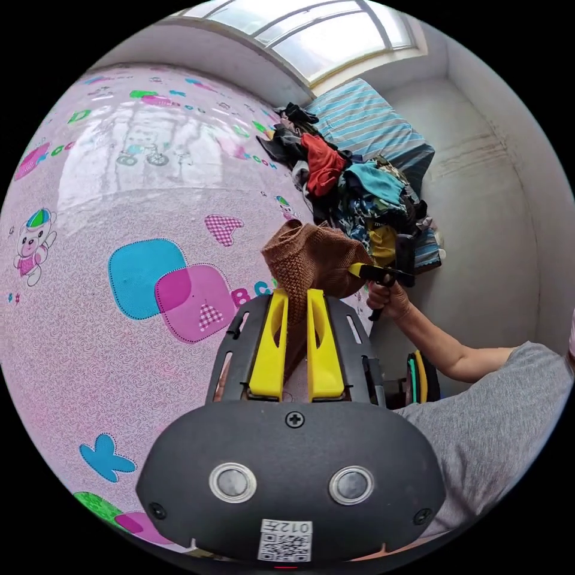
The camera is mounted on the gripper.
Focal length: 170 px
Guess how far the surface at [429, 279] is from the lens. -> The surface at [429, 279] sits about 59.0 inches away.
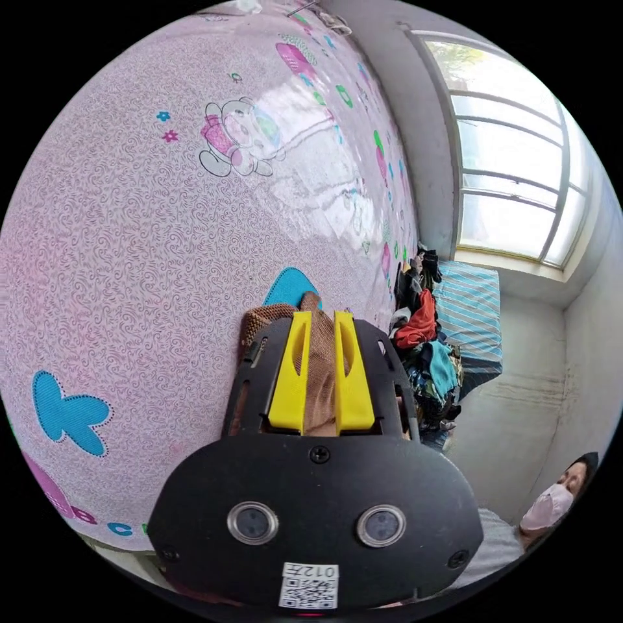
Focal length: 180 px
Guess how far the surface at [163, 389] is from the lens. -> The surface at [163, 389] sits about 5.1 inches away.
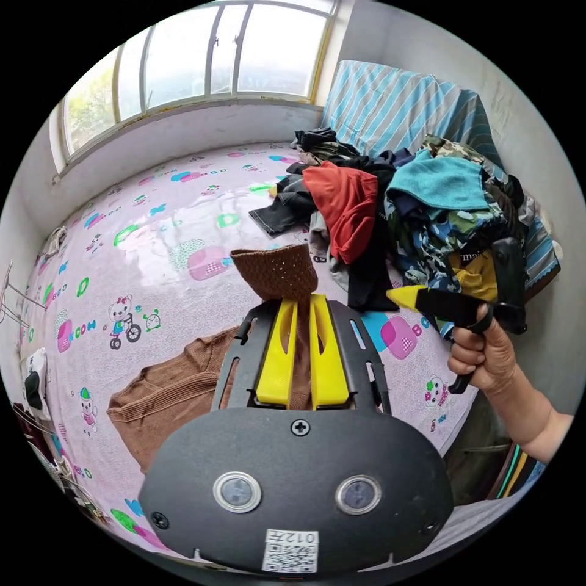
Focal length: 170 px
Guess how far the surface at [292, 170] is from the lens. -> The surface at [292, 170] sits about 34.1 inches away.
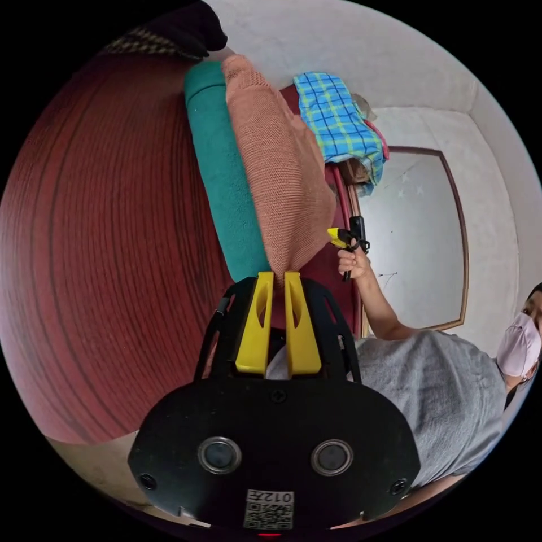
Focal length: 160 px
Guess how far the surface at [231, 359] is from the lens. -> The surface at [231, 359] sits about 2.5 inches away.
